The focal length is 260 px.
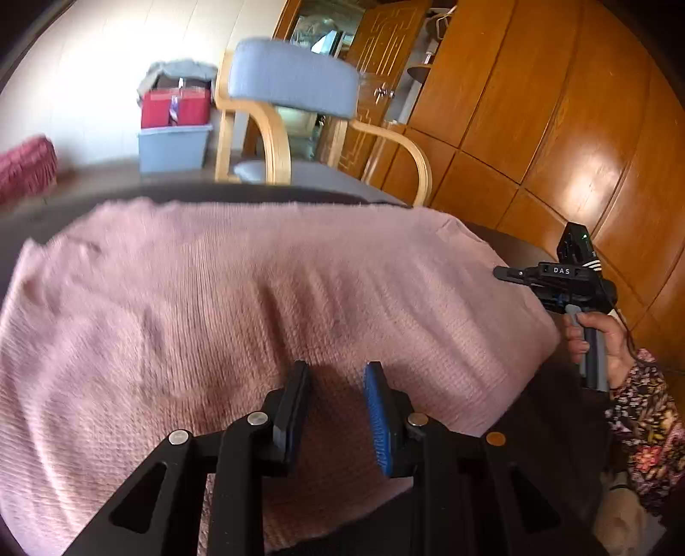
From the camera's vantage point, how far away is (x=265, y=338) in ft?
0.415

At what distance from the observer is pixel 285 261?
0.168 m

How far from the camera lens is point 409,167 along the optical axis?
134.0cm

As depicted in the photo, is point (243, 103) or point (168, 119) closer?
point (243, 103)

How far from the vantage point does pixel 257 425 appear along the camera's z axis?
0.075 m

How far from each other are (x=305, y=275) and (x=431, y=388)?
100 millimetres

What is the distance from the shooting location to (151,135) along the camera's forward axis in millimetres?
1234

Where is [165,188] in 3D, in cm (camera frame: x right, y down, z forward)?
(-22.4, -14.5, 26.9)

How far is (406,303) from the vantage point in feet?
0.579

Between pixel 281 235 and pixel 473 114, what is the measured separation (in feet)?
4.281

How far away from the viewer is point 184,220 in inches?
6.70

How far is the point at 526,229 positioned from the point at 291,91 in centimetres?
101.8

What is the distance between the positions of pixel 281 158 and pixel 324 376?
37.5 cm

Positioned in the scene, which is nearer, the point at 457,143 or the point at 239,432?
the point at 239,432

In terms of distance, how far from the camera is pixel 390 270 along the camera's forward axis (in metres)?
0.198

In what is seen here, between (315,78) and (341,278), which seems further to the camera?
(315,78)

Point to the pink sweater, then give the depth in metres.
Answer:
(257, 300), 0.140 metres

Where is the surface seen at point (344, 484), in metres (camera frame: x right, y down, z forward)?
(0.003, 0.076, 0.091)
